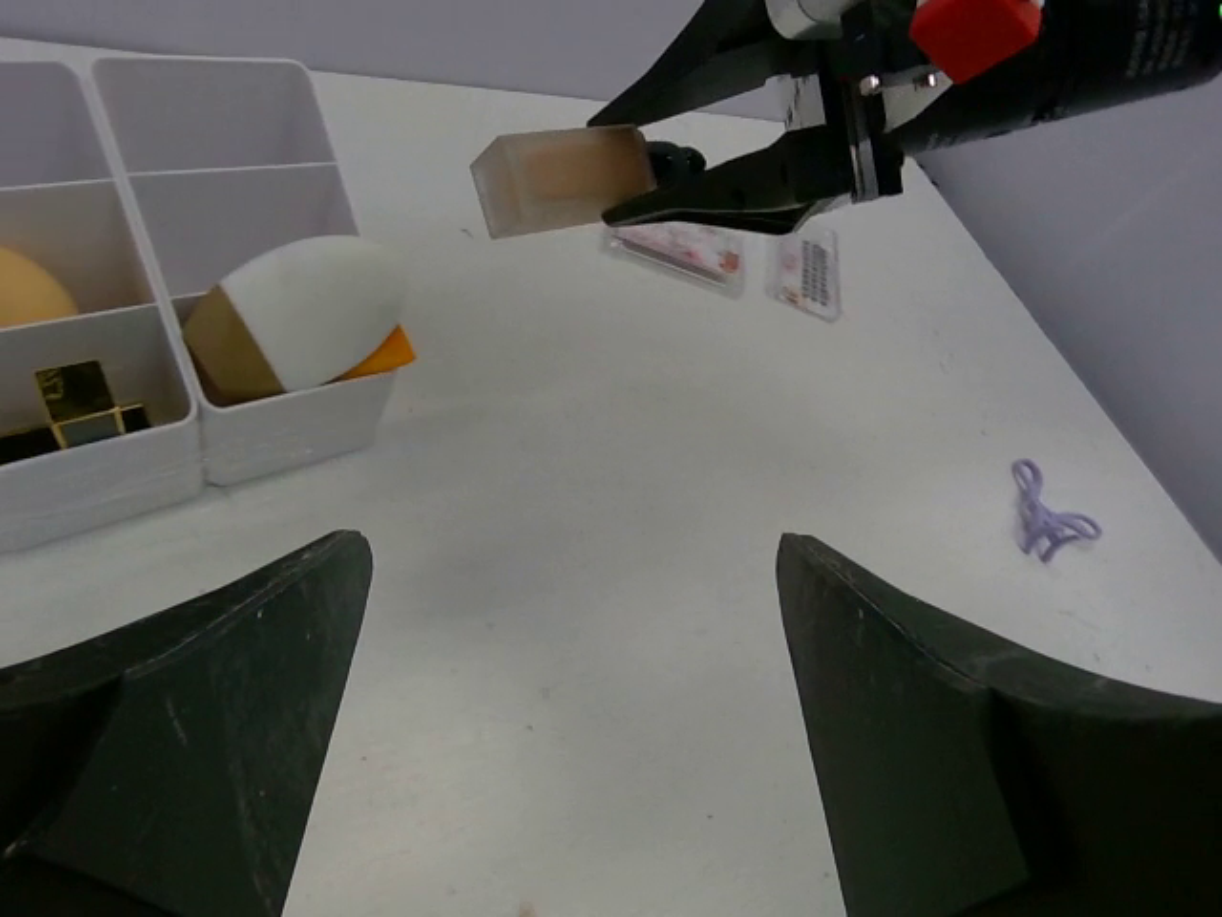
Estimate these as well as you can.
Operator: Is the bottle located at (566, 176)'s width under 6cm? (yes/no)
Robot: Yes.
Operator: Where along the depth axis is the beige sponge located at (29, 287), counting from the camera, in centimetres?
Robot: 30.9
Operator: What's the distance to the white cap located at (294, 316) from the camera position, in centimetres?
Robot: 32.9
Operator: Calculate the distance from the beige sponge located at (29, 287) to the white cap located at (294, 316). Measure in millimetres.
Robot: 106
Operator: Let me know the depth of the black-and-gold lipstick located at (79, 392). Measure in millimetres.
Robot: 283
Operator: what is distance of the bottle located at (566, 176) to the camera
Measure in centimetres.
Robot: 29.8
